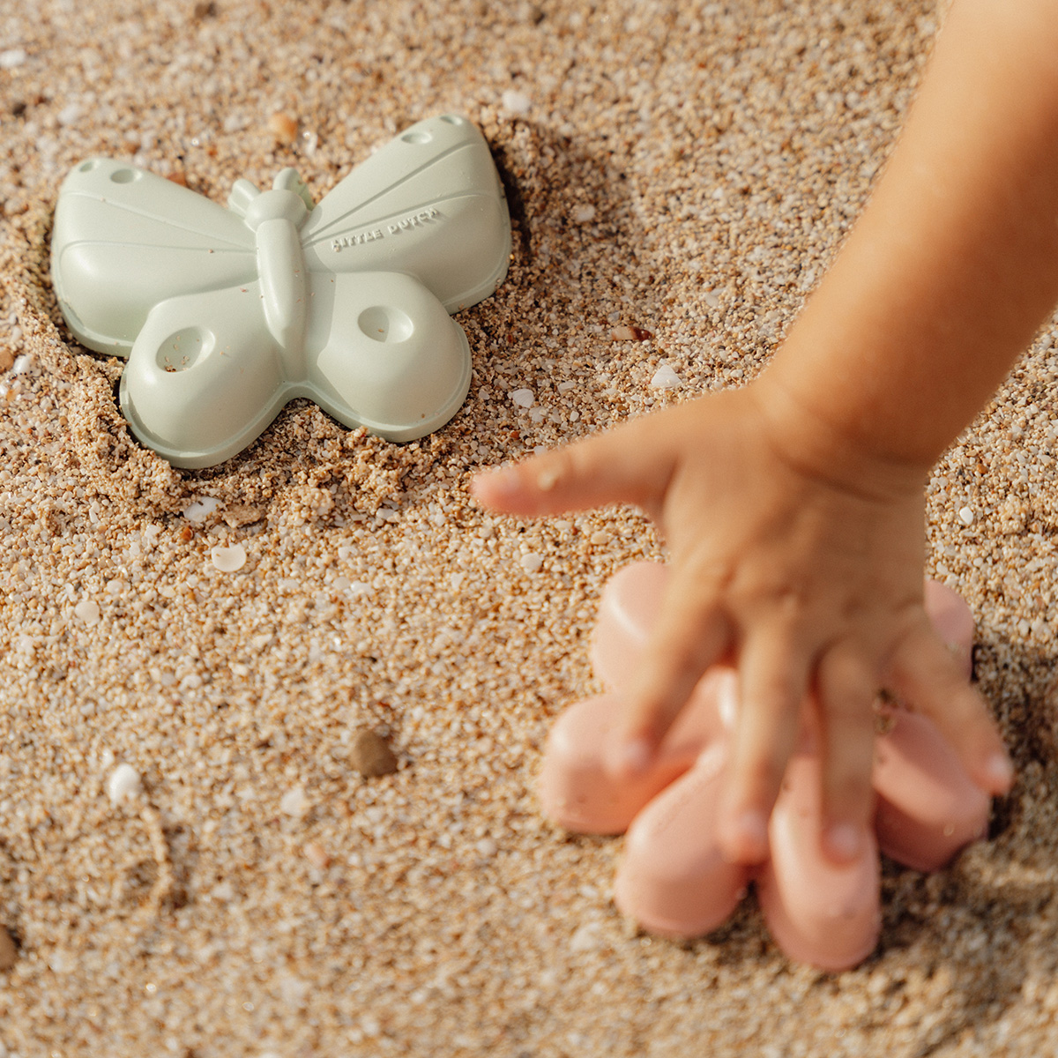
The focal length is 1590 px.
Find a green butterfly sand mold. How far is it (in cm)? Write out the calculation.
Location: (284, 292)
Edges: (64, 317), (509, 257)
Span in pixels = sqrt((509 - 64)**2 + (317 - 257)**2) = 449 px
Actual span ~ 11.9 cm
Distance = focal length * actual span / span in pixels = 1590 * 11.9 / 449 = 42.1 cm
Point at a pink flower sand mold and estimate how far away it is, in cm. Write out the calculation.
Location: (695, 778)
Edges: (549, 747), (956, 852)
Span in pixels = sqrt((956 - 549)**2 + (852 - 747)**2) = 420 px
Actual span ~ 8.6 cm
Distance = focal length * actual span / span in pixels = 1590 * 8.6 / 420 = 32.6 cm
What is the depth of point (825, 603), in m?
0.311
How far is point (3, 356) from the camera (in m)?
0.438
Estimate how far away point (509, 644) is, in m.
0.383
